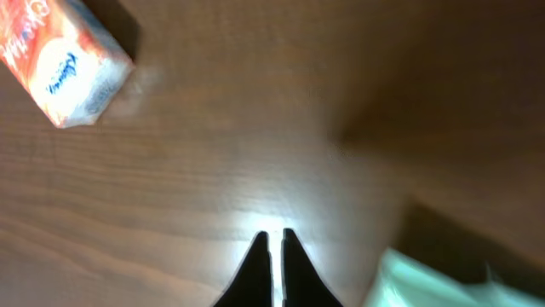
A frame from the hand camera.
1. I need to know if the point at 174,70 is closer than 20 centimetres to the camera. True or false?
True
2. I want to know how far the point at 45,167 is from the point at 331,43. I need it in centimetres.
21.3 centimetres
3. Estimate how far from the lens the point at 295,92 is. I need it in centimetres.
13.0 centimetres
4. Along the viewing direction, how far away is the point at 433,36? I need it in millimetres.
109 millimetres
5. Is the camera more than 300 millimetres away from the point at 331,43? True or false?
False
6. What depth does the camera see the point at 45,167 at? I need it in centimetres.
19.8 centimetres
